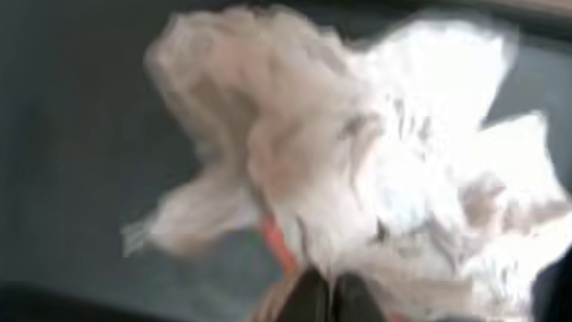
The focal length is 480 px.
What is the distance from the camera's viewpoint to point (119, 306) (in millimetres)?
218

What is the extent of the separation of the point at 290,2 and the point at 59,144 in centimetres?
11.1

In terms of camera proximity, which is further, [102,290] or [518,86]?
[102,290]

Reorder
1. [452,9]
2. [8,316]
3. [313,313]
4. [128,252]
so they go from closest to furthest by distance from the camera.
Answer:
[313,313] → [452,9] → [128,252] → [8,316]

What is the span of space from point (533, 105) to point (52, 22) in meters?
0.184

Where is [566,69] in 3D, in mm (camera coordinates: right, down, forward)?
(99, -32, 157)

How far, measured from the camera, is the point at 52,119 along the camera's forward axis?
201 millimetres

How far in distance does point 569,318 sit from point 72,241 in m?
0.205

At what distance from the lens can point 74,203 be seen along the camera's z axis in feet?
0.687

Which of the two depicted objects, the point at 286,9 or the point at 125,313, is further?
the point at 125,313

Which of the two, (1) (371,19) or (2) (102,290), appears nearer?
(1) (371,19)

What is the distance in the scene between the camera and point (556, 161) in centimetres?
16.6

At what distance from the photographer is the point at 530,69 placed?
15.9cm

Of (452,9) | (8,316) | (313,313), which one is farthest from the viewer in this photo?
(8,316)

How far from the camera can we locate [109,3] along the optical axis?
18.4cm

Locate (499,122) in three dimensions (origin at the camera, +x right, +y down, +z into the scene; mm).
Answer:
(77, -14, 165)

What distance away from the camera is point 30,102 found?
0.657ft

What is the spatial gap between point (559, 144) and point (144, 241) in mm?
168

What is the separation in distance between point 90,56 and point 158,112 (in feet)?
0.111

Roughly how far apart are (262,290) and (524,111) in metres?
0.124

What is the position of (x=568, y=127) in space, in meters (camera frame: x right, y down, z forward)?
(0.102, -0.012, 0.162)

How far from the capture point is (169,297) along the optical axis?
212mm

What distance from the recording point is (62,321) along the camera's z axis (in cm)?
22.6
